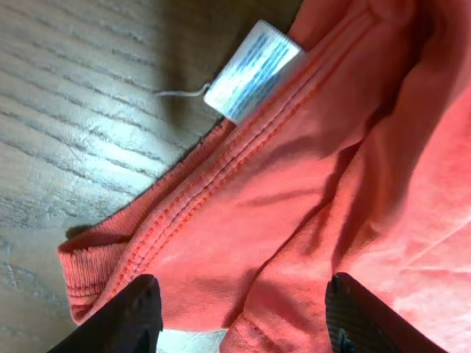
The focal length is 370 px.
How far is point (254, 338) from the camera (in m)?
0.162
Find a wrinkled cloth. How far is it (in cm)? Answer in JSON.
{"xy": [409, 174], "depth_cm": 12.5}
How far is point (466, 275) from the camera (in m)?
0.168
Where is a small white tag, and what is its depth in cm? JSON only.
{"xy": [262, 62], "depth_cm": 12.3}
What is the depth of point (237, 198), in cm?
13.6
